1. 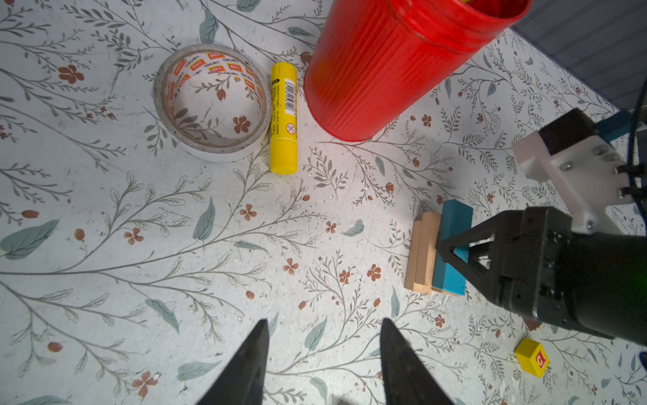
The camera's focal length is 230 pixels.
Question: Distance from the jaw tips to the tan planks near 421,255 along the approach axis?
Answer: About 13.5 centimeters.

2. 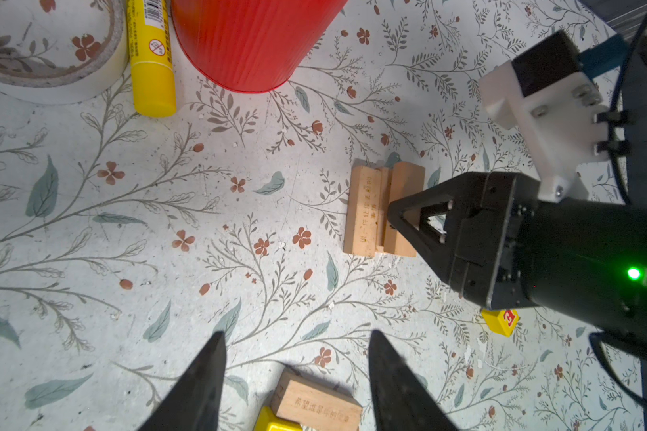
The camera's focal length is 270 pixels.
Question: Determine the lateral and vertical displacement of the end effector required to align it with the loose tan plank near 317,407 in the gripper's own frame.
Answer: Right 1.8 centimeters and down 14.5 centimeters.

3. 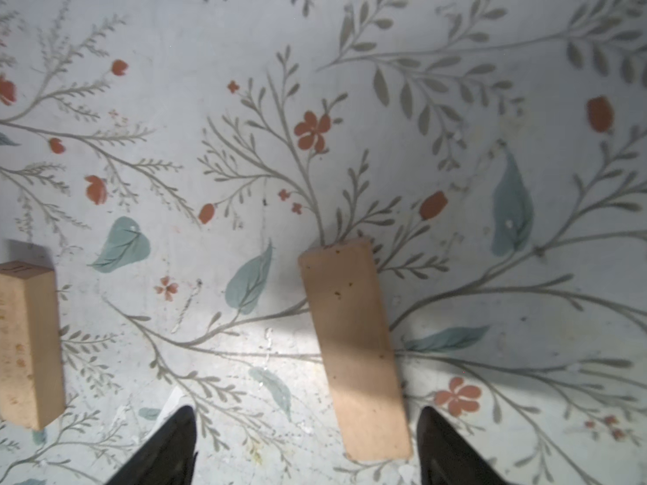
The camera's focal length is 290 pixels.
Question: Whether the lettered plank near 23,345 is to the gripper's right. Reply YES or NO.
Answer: NO.

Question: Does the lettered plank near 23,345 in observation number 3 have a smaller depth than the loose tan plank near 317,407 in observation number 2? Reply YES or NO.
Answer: YES.

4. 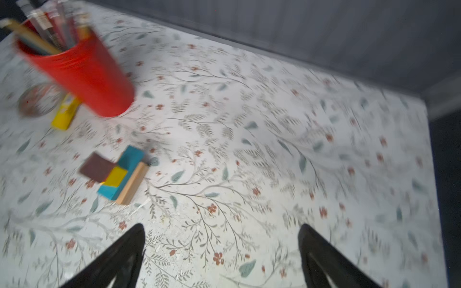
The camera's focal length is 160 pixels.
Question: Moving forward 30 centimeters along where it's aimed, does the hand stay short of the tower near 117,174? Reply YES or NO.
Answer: NO.

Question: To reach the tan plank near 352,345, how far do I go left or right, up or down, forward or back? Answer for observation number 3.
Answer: Right 1.7 centimeters, up 1.5 centimeters and forward 1.7 centimeters.

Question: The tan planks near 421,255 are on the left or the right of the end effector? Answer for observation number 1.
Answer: Right.

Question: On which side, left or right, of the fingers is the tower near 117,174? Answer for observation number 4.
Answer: Left.

